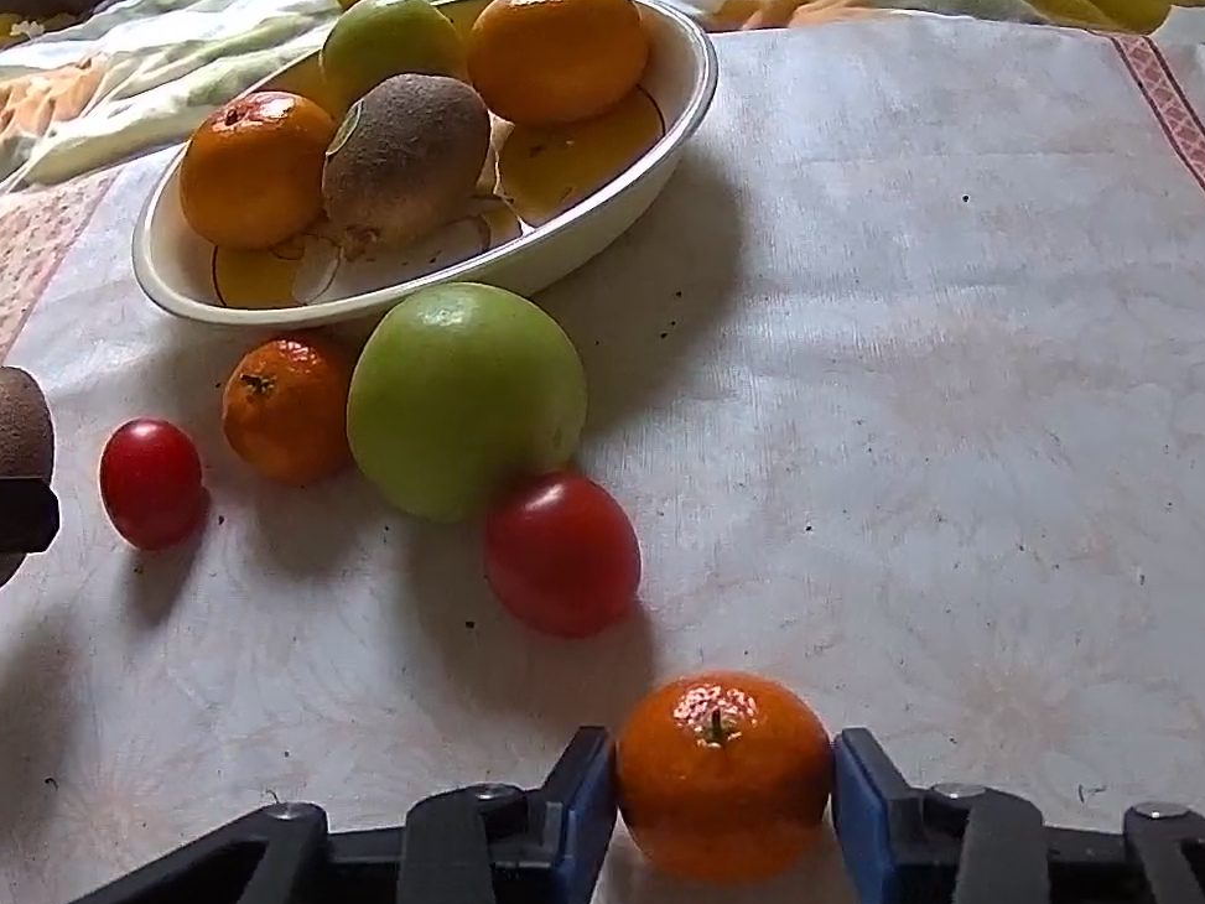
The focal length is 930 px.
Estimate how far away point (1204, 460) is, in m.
0.20
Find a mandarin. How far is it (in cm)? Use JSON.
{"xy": [723, 775], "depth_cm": 12.9}
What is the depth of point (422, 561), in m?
0.21
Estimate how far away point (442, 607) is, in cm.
20.3
